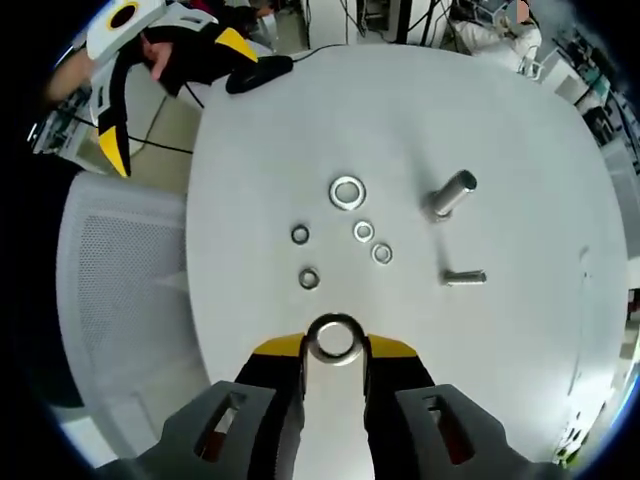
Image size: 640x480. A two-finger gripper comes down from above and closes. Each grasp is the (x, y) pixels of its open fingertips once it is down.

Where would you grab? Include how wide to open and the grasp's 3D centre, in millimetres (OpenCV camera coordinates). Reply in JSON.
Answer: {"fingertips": [[434, 177], [465, 215]], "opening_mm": 41, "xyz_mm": [102, -40, 152]}

